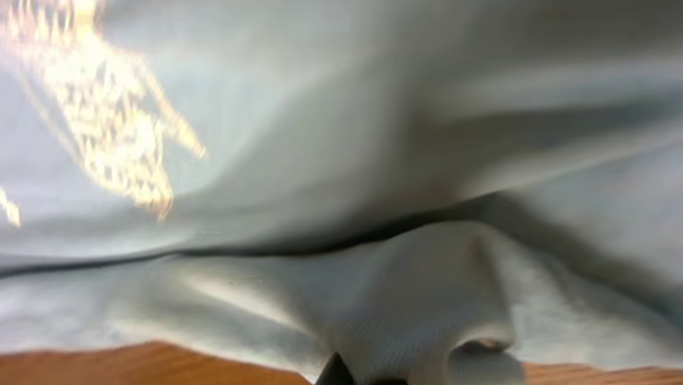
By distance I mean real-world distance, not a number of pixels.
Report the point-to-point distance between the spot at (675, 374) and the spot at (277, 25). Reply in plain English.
It comes to 177 mm.

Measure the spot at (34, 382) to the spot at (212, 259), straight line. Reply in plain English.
Best guess: 195 mm.

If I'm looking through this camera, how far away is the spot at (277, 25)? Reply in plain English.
129 mm or so.

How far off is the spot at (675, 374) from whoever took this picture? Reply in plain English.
About 147 mm from the camera.

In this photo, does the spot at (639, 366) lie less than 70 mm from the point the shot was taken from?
No.

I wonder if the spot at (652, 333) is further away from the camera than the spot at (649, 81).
Yes.

